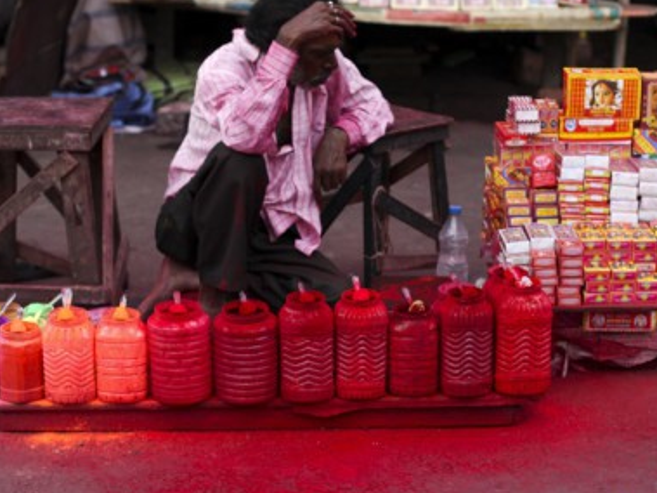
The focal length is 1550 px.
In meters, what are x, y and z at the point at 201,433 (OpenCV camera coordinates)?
(-0.41, 0.60, 5.00)

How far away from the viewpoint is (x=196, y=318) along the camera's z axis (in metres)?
4.86

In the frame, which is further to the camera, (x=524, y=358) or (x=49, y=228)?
(x=49, y=228)

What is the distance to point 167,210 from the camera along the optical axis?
533cm

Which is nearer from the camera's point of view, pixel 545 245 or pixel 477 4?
pixel 545 245

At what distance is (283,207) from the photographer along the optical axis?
17.6ft

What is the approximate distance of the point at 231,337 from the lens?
15.8 ft

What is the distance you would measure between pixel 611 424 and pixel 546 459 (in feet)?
1.19

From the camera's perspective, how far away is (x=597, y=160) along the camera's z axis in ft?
17.6

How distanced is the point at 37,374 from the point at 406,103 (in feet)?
16.1

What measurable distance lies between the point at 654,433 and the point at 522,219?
93 cm

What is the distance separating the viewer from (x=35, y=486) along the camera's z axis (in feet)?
15.2

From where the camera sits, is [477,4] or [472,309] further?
[477,4]

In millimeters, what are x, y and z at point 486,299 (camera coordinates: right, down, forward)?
(504, 169, 4966)

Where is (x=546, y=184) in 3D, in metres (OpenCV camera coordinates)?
(0.77, -0.22, 5.48)

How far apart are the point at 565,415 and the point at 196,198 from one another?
143 centimetres

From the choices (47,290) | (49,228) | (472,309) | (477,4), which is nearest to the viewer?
(472,309)

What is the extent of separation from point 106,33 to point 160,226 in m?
4.26

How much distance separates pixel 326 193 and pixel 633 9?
3.84 metres

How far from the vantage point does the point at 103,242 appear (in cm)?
601

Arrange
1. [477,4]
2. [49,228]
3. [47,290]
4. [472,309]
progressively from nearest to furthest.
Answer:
[472,309] → [47,290] → [49,228] → [477,4]

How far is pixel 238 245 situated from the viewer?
5.19m

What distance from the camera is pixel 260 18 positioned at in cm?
520
